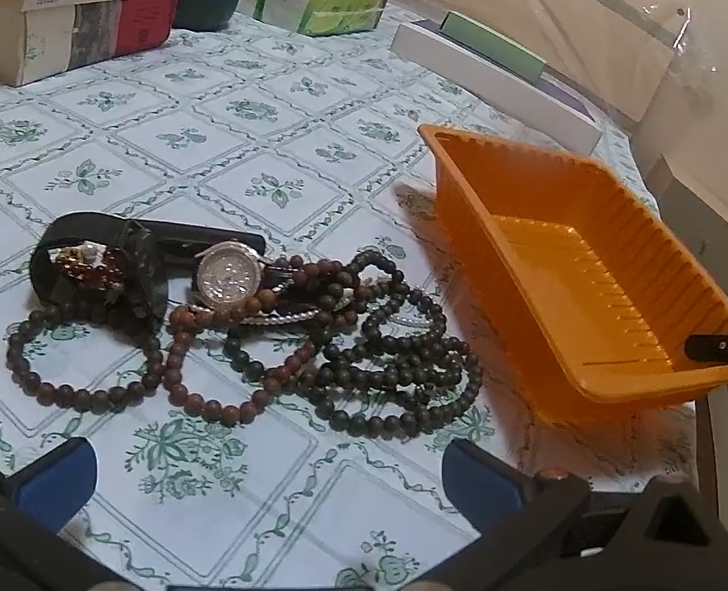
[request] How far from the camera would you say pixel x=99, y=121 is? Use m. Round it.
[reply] That's 0.34 meters.
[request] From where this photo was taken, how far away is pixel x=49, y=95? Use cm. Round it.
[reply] Close to 35 centimeters.
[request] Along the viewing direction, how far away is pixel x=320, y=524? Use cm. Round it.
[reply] Its depth is about 19 centimeters.
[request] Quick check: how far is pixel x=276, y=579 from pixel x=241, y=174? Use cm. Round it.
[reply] Looks like 27 centimeters.
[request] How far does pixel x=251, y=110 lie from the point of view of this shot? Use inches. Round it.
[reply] Depth: 17 inches.
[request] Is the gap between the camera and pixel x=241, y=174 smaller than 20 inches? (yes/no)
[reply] Yes
